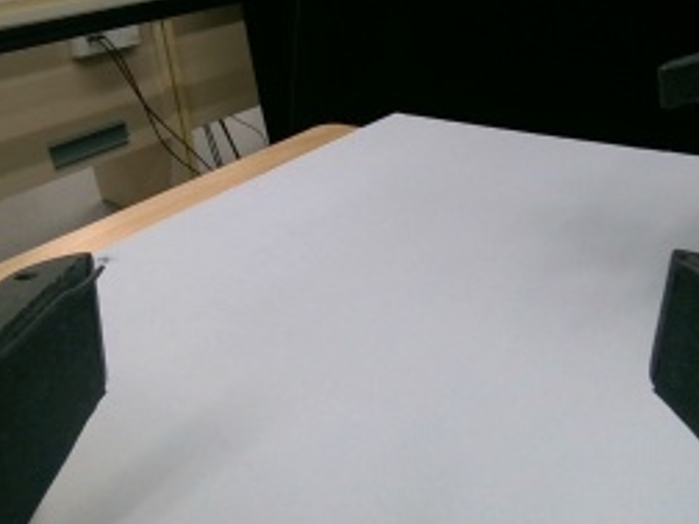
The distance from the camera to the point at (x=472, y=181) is 19.0 in.
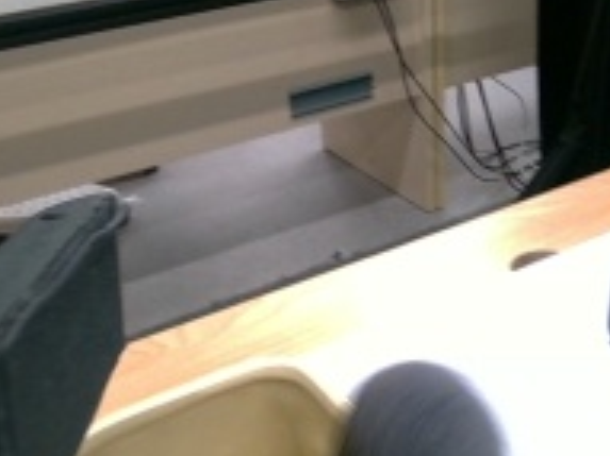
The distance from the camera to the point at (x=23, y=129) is 50.5 in.
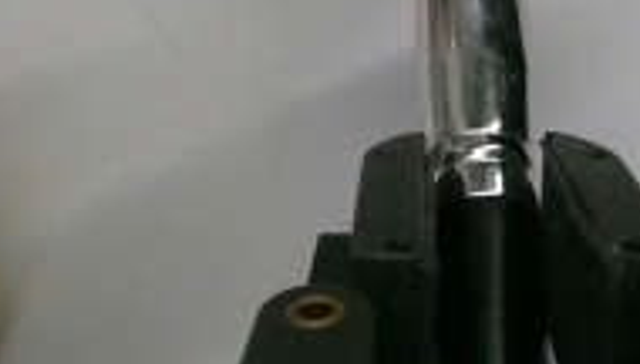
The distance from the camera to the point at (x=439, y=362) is 3.2 in.
